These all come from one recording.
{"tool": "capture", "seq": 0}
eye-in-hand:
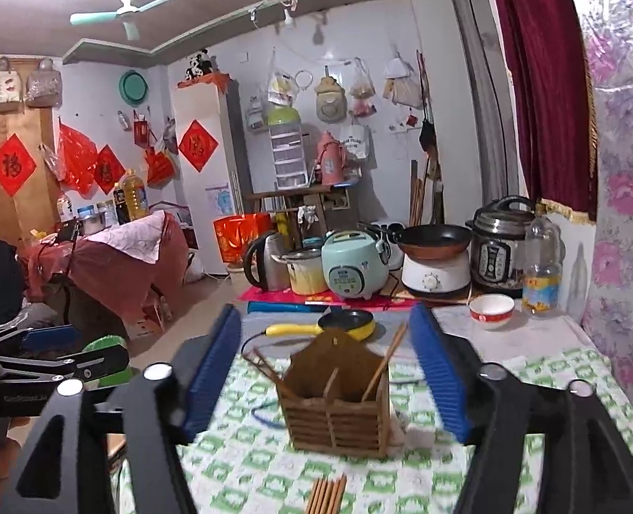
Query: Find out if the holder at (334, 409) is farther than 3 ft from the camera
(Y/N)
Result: N
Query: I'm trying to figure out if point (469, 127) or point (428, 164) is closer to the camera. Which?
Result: point (469, 127)
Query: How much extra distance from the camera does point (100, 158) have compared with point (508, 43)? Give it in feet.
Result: around 4.8 ft
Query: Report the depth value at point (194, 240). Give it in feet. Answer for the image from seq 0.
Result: around 9.4 ft
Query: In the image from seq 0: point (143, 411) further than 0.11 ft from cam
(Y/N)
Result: Y
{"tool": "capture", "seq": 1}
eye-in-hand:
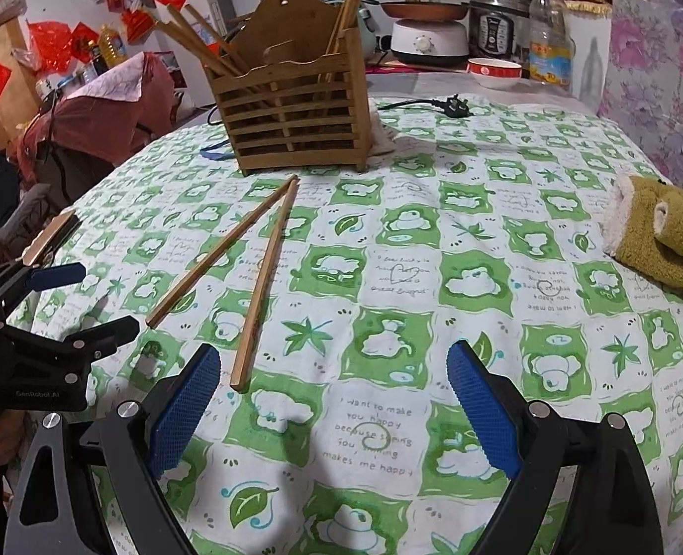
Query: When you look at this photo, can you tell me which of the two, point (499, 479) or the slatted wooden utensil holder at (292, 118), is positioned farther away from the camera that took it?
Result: the slatted wooden utensil holder at (292, 118)
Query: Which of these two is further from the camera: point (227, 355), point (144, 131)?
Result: point (144, 131)
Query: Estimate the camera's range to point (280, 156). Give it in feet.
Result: around 0.9 ft
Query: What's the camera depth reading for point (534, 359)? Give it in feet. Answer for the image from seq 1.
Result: around 0.4 ft
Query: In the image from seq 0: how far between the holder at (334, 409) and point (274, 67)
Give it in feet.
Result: around 8.8 ft
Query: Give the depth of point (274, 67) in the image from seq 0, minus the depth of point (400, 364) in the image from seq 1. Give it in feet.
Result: 7.2 ft
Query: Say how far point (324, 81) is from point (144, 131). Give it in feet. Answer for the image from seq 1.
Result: around 6.4 ft
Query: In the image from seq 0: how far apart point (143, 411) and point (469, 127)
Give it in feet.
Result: around 7.7 ft
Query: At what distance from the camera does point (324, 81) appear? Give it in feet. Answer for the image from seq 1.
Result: around 0.7 ft
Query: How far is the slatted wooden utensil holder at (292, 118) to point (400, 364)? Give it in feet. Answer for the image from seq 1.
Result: around 0.8 ft
